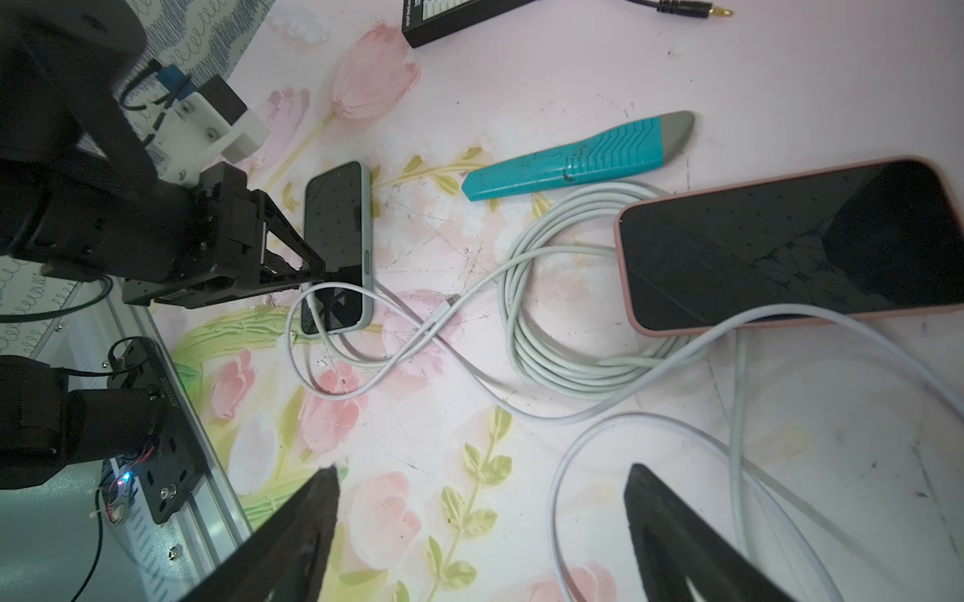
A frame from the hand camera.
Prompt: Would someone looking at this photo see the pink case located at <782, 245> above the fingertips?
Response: Yes.

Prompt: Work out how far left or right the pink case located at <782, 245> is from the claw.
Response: The lateral move that lines the hand up with the pink case located at <782, 245> is 163 mm right.

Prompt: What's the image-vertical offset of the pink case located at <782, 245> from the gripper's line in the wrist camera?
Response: Seen from the wrist camera, the pink case located at <782, 245> sits off the gripper axis vertically, at 29 mm up.

